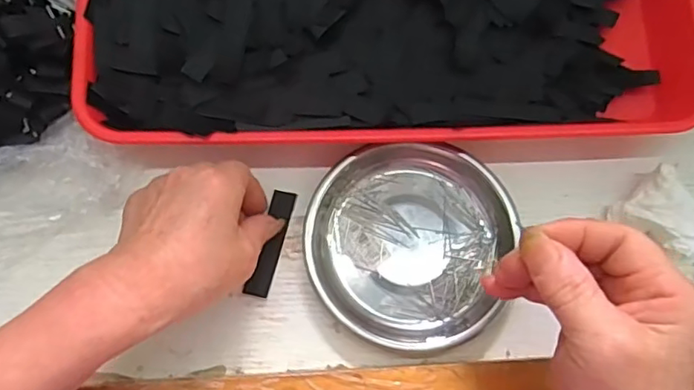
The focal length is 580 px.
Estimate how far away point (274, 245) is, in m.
0.37
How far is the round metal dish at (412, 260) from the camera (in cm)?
36.5
